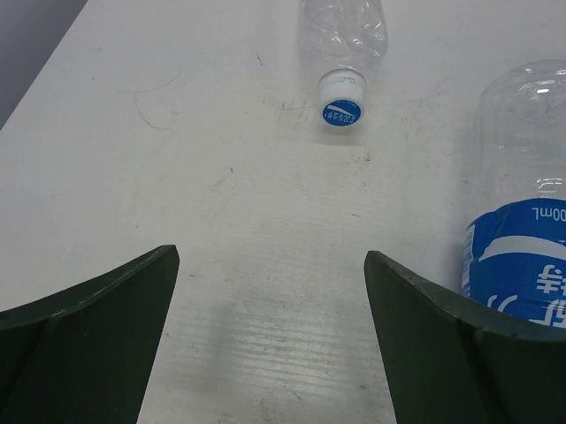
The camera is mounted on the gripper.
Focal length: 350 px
- end effector lateral offset to the blue-labelled bottle at (514, 274): Right: 10.3 cm
